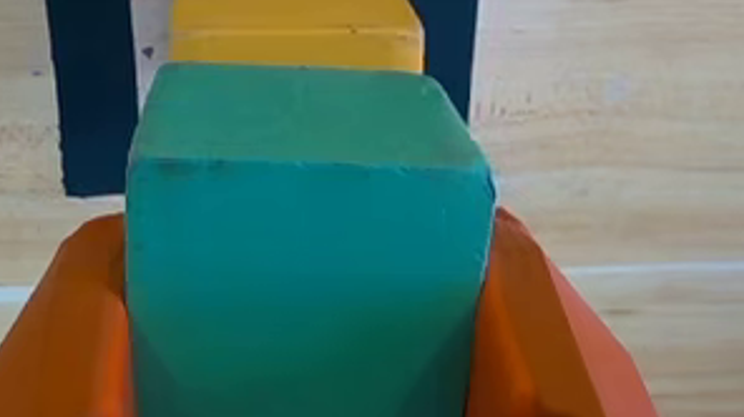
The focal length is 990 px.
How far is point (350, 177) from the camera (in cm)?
10.8
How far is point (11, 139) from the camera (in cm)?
24.8
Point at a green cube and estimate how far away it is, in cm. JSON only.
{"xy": [310, 204], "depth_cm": 11.0}
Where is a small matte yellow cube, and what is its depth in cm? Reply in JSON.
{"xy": [305, 16], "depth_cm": 16.2}
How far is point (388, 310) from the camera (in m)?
0.114
